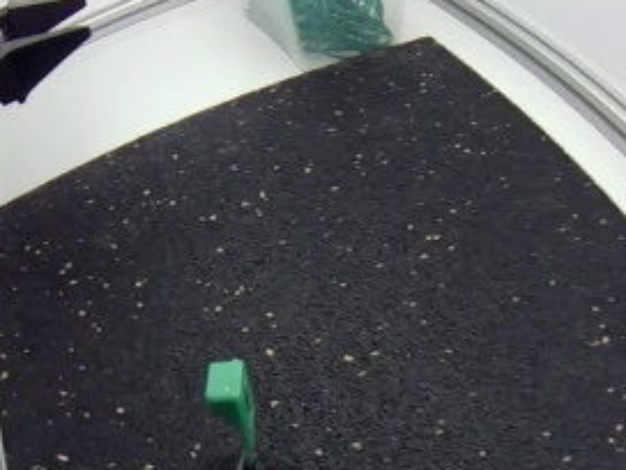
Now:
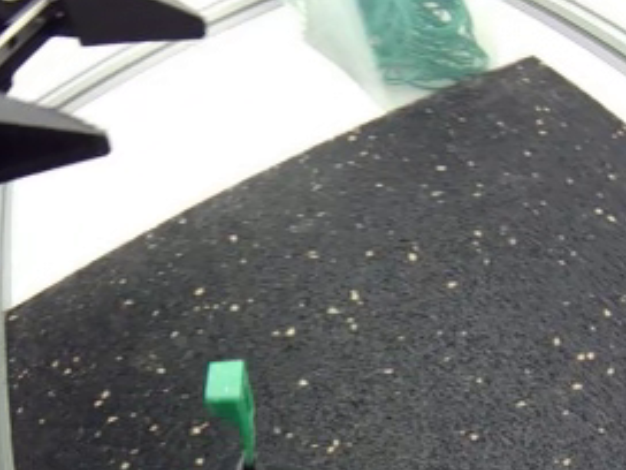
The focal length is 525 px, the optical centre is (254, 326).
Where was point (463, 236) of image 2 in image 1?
[348, 157]
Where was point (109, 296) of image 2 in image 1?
[74, 197]
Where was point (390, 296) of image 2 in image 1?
[289, 194]
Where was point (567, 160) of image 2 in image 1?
[439, 110]
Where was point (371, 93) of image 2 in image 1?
[293, 58]
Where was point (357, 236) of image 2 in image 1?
[269, 155]
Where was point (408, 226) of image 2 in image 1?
[307, 150]
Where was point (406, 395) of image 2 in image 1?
[294, 258]
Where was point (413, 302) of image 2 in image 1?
[304, 199]
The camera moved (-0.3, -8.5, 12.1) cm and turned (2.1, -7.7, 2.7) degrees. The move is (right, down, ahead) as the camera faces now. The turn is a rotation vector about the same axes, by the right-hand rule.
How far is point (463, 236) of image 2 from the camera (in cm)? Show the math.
In image 1: (348, 157)
Lens distortion: too large to triangulate
Estimated depth ≈ 34.8 cm
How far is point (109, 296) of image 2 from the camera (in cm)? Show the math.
In image 1: (74, 197)
Lens distortion: too large to triangulate
Estimated depth ≈ 43.2 cm
